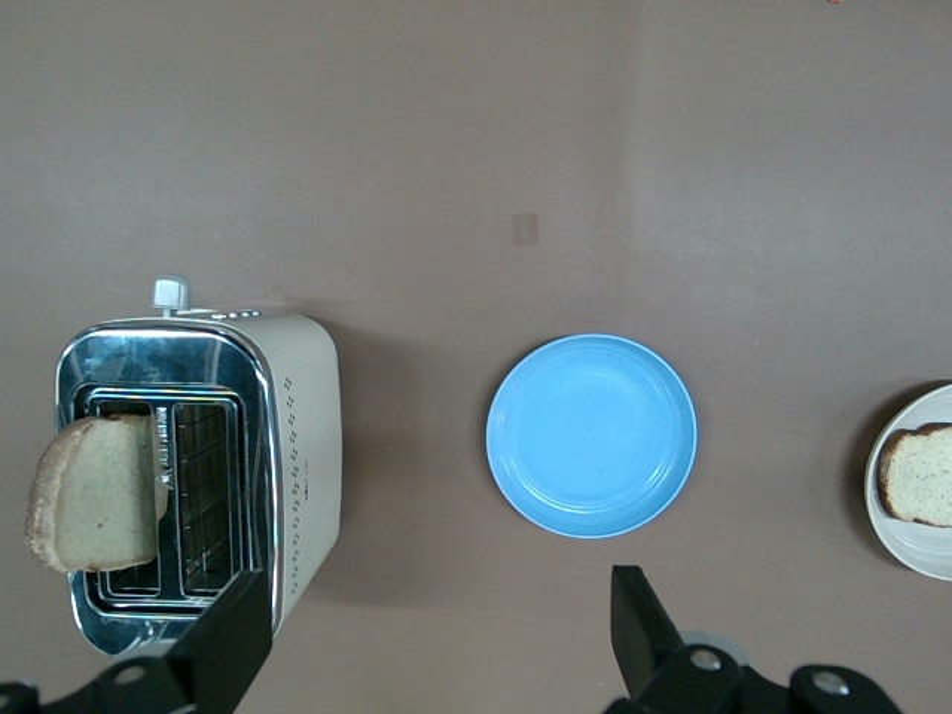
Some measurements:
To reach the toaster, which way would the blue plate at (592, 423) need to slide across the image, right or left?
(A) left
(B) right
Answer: A
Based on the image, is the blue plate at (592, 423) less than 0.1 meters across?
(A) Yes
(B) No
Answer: B
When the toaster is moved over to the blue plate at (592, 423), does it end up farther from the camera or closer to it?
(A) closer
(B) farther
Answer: B
